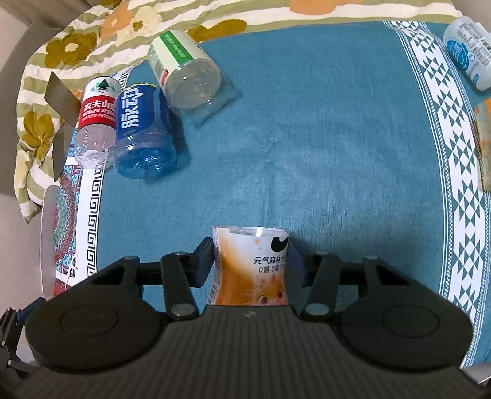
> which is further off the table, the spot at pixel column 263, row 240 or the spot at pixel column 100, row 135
the spot at pixel column 263, row 240
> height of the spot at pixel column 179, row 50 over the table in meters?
about 0.060 meters
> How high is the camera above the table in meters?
about 0.192 meters
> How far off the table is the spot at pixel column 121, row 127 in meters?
about 0.061 meters
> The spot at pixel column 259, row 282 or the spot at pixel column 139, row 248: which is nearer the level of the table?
the spot at pixel column 139, row 248
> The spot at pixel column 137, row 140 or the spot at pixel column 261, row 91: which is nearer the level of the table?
the spot at pixel column 261, row 91
